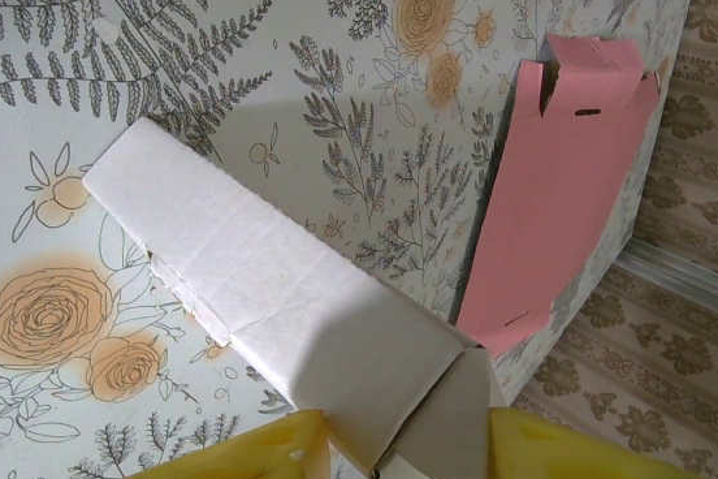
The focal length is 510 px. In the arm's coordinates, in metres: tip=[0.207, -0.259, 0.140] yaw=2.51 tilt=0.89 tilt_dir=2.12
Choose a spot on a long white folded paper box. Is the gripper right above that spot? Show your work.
Long white folded paper box: at (269, 280)
Going straight down, the gripper lands at: (407, 433)
Gap right in the image ≈ 0.005 m, after correcting for the viewing angle (in raw pixels, the point is left of the landing spot)
Gap up in the image ≈ 0.007 m
Image right, in the arm's axes = (cos(yaw), sin(yaw)) = (cos(2.51), sin(2.51)) = (-0.807, 0.590)
Image up, in the arm's axes = (-sin(yaw), cos(yaw)) = (-0.590, -0.807)
Move = gap right · image right + gap up · image up = 0.005 · (-0.807, 0.590) + 0.007 · (-0.590, -0.807) = (-0.008, -0.003) m
Goal = tip + move = (0.207, -0.259) + (-0.008, -0.003) = (0.199, -0.262) m
Distance to move = √((-0.008)² + (-0.003)²) = 0.009 m
Lined up (within 0.02 m)? 0.009 < 0.02, so yes
